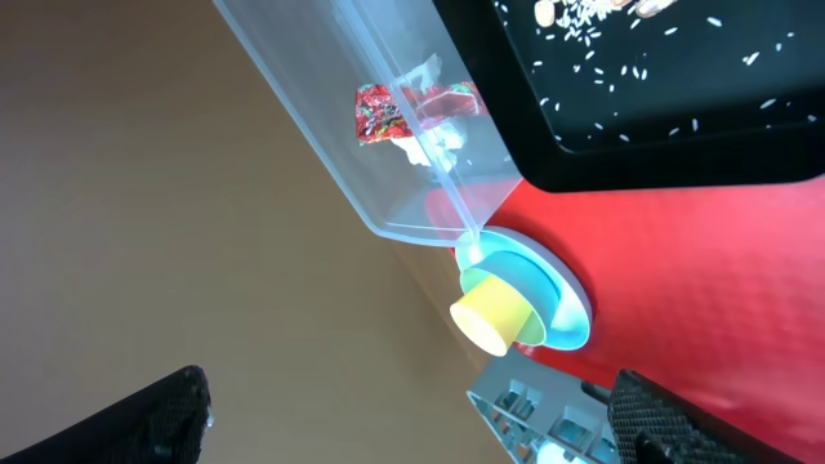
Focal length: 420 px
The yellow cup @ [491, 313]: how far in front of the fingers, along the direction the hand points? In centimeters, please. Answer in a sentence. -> The yellow cup @ [491, 313] lies ahead of the gripper tips, along the gripper axis, by 29 cm.
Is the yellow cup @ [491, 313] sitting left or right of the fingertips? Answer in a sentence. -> To bring the tool in line with the yellow cup @ [491, 313], nudge it right.
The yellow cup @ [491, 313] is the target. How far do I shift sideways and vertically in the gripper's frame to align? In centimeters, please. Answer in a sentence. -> In gripper coordinates, pointing the fingers straight at the yellow cup @ [491, 313] calls for a shift of 8 cm right and 19 cm down.
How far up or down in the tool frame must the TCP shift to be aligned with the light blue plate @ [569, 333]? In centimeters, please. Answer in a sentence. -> The gripper's vertical error to the light blue plate @ [569, 333], expressed in its own frame, is 23 cm down.
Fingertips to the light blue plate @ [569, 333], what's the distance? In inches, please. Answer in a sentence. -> The gap between the jaw tips and the light blue plate @ [569, 333] is about 17 in.
